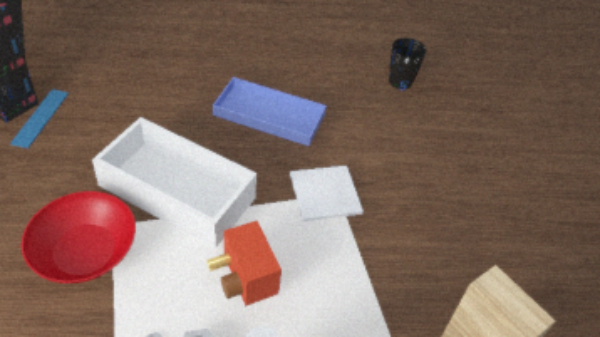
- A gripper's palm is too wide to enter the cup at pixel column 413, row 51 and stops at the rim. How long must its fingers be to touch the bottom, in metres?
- 0.065 meters.
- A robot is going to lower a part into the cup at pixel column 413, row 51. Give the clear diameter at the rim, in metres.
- 0.052 meters.
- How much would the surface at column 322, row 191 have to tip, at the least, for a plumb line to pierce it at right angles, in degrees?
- 0 degrees.
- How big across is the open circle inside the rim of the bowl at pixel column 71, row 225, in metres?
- 0.118 meters.
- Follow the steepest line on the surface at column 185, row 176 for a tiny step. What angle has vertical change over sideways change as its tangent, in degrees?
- 1 degree.
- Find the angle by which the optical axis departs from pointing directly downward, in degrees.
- 42 degrees.
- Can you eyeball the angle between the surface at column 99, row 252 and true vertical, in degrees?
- 89 degrees.
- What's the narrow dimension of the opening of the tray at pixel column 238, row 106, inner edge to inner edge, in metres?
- 0.068 meters.
